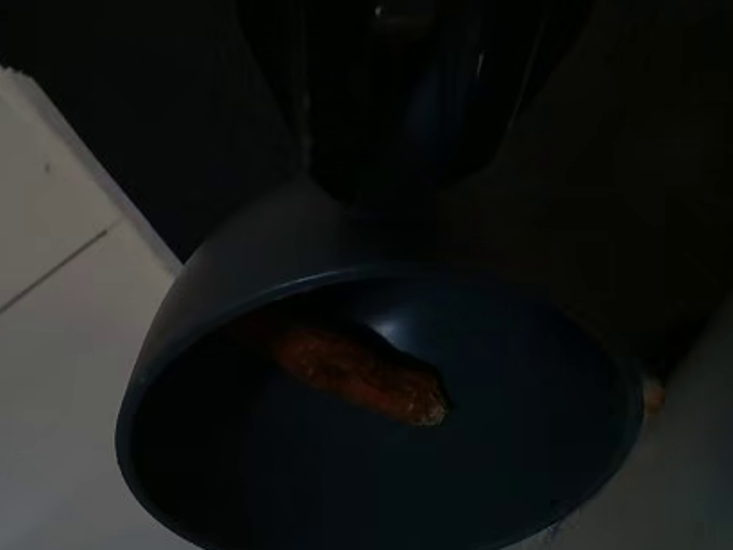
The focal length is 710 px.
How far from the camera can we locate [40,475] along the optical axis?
484 mm

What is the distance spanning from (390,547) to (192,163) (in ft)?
1.36

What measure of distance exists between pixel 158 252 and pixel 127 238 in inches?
1.04

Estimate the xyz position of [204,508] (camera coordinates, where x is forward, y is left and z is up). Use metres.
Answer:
(0.164, 0.038, -0.055)

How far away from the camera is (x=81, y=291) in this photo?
1.687 ft

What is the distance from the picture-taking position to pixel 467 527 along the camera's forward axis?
0.587 ft

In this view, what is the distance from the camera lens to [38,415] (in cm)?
49.3

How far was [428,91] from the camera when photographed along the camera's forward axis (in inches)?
2.97

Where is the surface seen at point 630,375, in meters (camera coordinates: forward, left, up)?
(0.124, -0.045, -0.017)

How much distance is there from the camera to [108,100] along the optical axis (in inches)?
21.50

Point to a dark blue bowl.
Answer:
(288,506)

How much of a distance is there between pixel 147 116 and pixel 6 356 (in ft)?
0.69

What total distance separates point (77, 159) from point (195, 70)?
0.12m

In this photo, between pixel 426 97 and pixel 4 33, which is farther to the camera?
pixel 4 33

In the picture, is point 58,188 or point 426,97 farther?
point 58,188

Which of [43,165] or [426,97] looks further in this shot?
[43,165]

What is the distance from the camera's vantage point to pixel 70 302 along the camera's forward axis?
51.2 cm

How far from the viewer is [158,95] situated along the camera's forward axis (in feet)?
1.81
